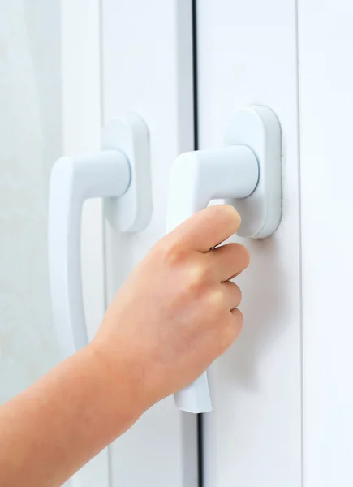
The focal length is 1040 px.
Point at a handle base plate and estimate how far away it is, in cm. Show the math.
Position in the image: (269, 161)
Edge pixels: (256, 106), (262, 238)
Apparent size = √((262 - 256)² + (238 - 106)²) = 132 px
Actual size ≈ 6.8 cm
Depth = focal length × actual size / apparent size = 1040 × 6.8 / 132 = 53.6 cm
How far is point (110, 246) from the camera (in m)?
0.67
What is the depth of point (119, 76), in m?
0.64
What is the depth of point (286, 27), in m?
0.52
